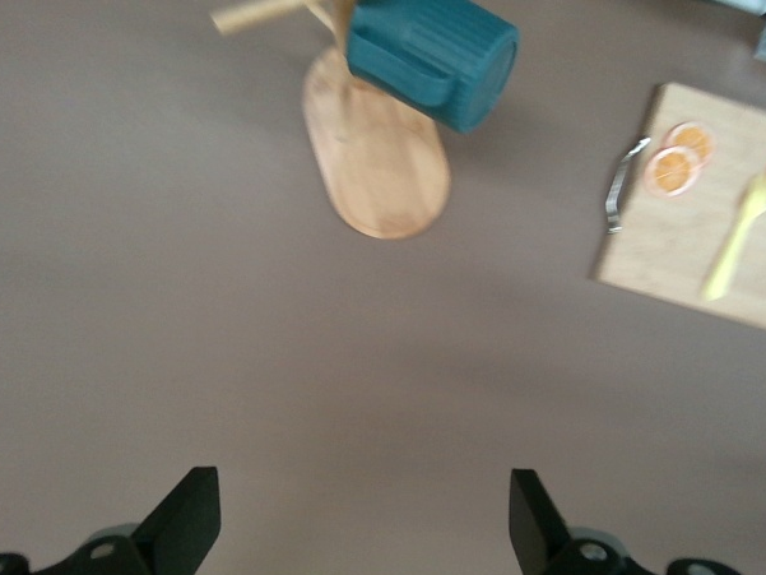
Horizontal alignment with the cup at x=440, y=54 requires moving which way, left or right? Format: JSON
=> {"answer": "right"}
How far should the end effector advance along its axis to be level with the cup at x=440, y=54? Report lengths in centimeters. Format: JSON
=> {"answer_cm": 16.6}
